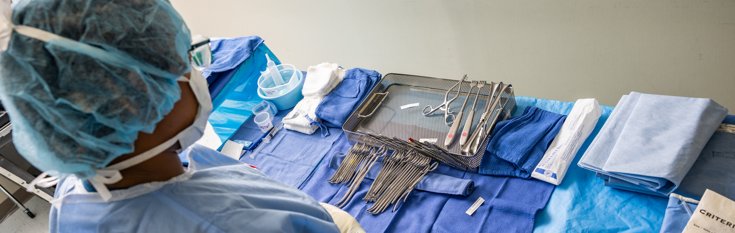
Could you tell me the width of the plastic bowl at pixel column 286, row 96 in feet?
Looks like 0.5 ft.
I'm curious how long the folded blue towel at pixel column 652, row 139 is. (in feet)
1.2 ft.
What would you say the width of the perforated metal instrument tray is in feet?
About 0.9 ft, judging by the image.
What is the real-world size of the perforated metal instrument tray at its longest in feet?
1.7 ft end to end.
